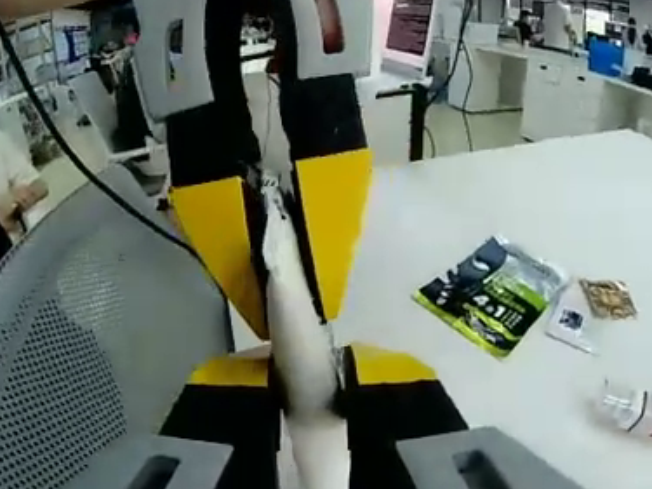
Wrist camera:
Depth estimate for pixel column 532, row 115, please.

About 251.8 centimetres

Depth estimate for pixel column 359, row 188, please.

About 10.1 centimetres

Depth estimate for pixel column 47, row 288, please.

About 18.0 centimetres

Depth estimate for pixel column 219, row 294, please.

About 37.1 centimetres

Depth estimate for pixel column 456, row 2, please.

About 338.0 centimetres

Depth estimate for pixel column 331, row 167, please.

About 10.1 centimetres

